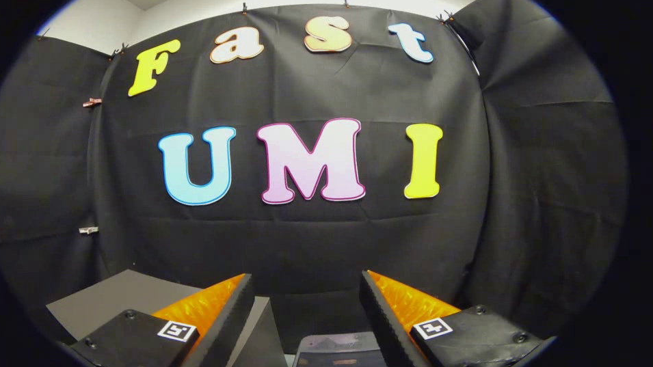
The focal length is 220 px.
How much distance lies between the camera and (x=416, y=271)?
81.0cm

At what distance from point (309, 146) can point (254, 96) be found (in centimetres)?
31.4

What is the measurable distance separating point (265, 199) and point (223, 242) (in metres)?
0.267

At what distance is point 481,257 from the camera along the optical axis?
2.611 feet

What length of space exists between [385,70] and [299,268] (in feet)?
3.221

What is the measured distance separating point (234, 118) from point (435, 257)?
1.044m

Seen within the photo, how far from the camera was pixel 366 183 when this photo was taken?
79.0 cm

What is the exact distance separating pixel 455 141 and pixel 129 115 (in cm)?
150.9

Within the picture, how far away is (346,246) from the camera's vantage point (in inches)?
31.25

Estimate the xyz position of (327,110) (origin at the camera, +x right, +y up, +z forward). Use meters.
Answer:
(0.006, 0.307, 0.767)

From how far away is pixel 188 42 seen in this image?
2.214 ft

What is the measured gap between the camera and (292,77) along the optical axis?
29.45 inches

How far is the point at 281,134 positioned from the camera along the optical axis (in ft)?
2.480

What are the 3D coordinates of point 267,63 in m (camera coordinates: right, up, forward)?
(-0.224, 0.556, 0.734)

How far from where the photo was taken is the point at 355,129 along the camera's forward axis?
77.6 centimetres

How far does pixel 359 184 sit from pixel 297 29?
2.693 ft

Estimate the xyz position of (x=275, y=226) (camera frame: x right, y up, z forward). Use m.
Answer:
(-0.183, -0.181, 0.776)

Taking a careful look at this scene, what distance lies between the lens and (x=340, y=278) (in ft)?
2.613
